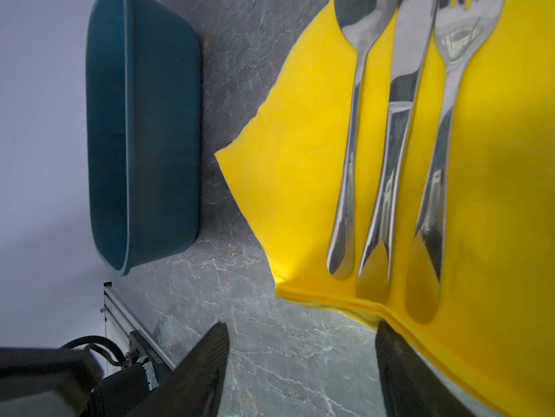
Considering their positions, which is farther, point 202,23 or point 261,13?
point 202,23

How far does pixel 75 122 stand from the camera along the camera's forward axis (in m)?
0.522

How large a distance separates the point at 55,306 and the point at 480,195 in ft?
2.432

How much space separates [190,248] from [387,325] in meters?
0.233

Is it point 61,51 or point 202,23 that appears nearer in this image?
point 202,23

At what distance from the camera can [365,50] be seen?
11.6 cm

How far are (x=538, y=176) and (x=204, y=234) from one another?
245mm

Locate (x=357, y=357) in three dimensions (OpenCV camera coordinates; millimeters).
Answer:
(46, 79, 132)

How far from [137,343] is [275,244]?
371mm

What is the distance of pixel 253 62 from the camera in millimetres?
183

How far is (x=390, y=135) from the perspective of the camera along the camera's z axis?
0.358 ft

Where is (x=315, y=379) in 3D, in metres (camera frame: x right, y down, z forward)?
(0.026, 0.105, 0.156)

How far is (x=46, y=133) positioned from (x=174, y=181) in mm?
464

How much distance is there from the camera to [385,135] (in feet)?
0.363

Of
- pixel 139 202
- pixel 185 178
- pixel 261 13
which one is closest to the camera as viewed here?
pixel 261 13

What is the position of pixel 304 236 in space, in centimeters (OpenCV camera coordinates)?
(1.8, 1.7, 15.2)

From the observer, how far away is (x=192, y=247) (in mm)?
272

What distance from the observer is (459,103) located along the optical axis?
0.089 meters

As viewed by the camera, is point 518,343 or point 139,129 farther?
point 139,129

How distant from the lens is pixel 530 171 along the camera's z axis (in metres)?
0.075

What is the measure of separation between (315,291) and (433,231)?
0.077 metres

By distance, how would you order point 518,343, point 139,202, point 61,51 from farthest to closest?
1. point 61,51
2. point 139,202
3. point 518,343

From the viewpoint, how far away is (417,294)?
0.105 metres
